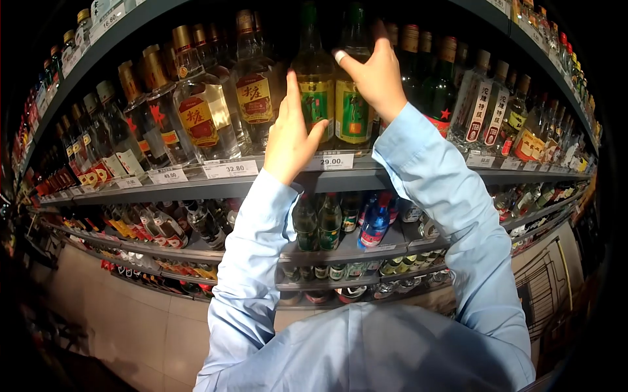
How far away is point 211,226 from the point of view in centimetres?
55.5

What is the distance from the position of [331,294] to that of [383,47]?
1202mm

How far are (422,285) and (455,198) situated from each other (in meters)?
1.179

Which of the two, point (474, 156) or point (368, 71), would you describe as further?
point (474, 156)

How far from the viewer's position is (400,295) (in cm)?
111.3

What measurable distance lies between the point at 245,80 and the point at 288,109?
92 mm

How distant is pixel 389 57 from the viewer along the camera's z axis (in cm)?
18.7

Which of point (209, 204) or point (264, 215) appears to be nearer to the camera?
point (264, 215)

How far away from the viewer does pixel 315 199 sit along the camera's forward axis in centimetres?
48.9

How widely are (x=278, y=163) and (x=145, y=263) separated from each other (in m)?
1.118

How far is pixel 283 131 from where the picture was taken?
265mm

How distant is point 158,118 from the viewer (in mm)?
253

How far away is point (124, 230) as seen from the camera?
611mm

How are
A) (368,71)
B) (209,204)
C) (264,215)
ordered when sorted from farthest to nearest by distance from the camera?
1. (209,204)
2. (264,215)
3. (368,71)

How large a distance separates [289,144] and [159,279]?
4.412 feet

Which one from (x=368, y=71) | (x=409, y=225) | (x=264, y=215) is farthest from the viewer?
(x=409, y=225)

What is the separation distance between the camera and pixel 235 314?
24.5 centimetres

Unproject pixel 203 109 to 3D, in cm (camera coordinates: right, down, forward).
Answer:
(-14.5, -12.3, 24.8)

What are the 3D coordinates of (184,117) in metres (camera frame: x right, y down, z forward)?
(-0.184, -0.118, 0.255)

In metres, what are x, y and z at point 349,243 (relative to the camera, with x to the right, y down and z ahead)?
(0.144, 0.156, 0.607)

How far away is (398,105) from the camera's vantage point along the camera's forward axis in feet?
0.680

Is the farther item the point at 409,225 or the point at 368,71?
the point at 409,225

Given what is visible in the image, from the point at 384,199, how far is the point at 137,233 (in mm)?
895
